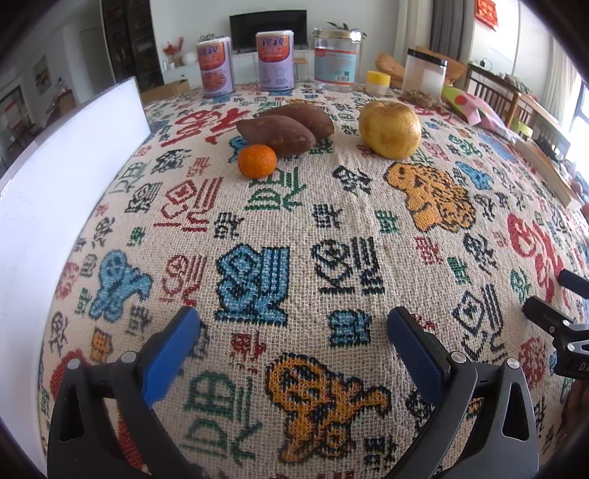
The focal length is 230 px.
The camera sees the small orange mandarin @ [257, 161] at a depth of 16.6 cm.
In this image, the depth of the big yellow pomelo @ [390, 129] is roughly 16.9 cm.
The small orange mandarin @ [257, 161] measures 3.2 cm across.
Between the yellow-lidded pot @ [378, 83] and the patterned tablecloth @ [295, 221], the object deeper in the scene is the yellow-lidded pot.
